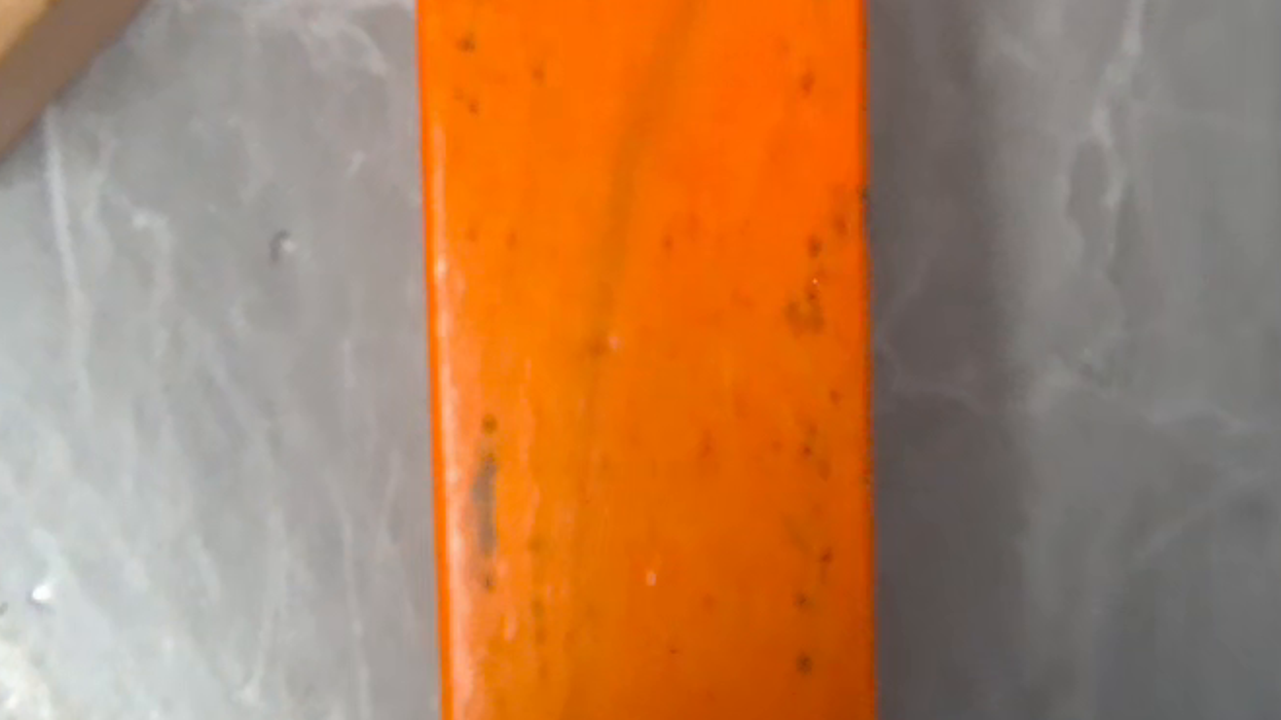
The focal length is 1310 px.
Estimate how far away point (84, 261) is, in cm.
10.1
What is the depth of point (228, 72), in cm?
10.0
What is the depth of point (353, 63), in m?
0.099
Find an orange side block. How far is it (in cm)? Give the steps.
Location: (633, 78)
Endpoints: (442, 658), (872, 646)
Size in the image = sqrt((872 - 442)**2 + (658 - 646)**2) = 430 px
True size ~ 2.9 cm
Depth = focal length * true size / size in the image = 1310 * 2.9 / 430 = 8.8 cm
